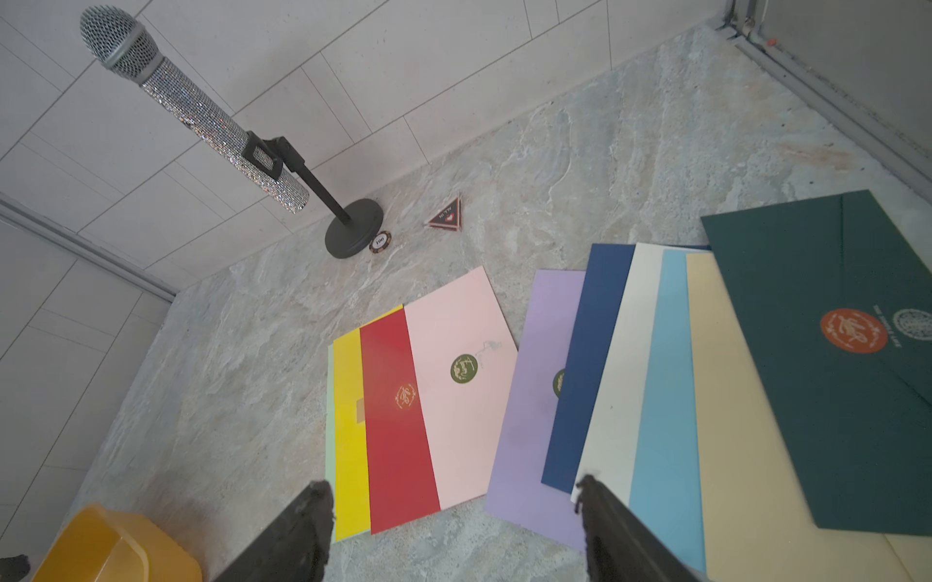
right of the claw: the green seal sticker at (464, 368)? Yes.
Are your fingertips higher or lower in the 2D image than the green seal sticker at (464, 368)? Lower.
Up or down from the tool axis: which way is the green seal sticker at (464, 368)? down
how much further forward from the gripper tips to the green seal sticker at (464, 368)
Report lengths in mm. 213
